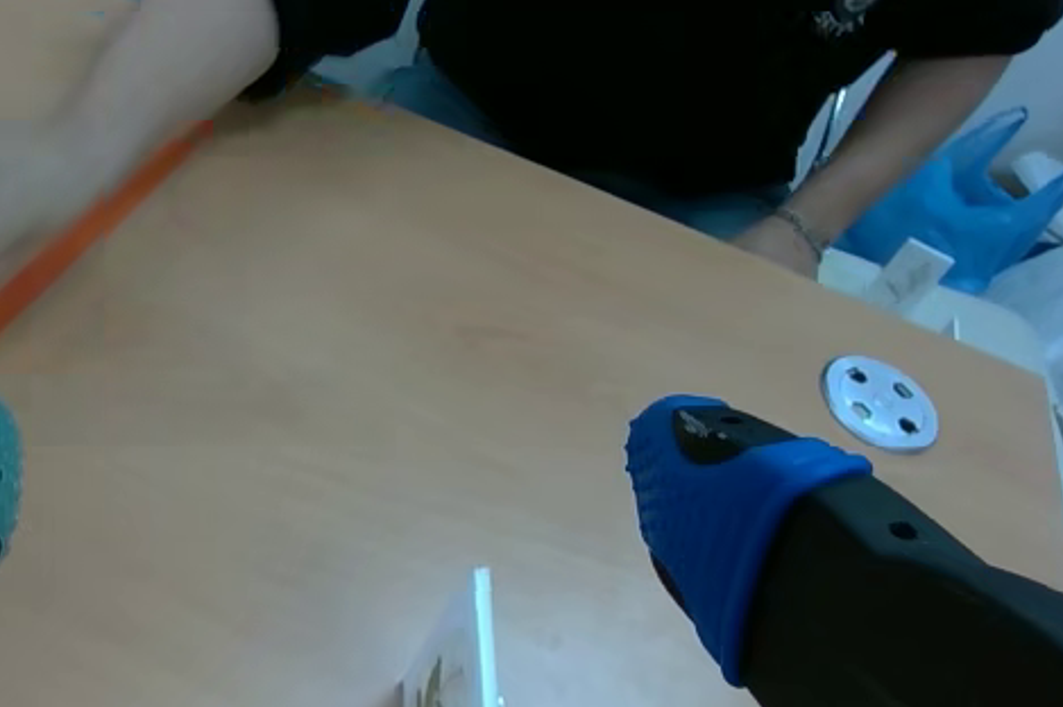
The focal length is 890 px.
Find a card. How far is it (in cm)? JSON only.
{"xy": [447, 692], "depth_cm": 31.8}
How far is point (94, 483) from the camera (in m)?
0.409
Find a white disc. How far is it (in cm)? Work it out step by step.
Pixel: (880, 404)
Edges: (826, 371), (934, 438)
Size in the image = √((934 - 826)² + (438 - 371)²) = 127 px
Actual size ≈ 7.7 cm
Distance from the camera = focal length · actual size / size in the image = 890 · 7.7 / 127 = 54.0 cm
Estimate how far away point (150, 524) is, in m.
0.403
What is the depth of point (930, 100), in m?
0.721
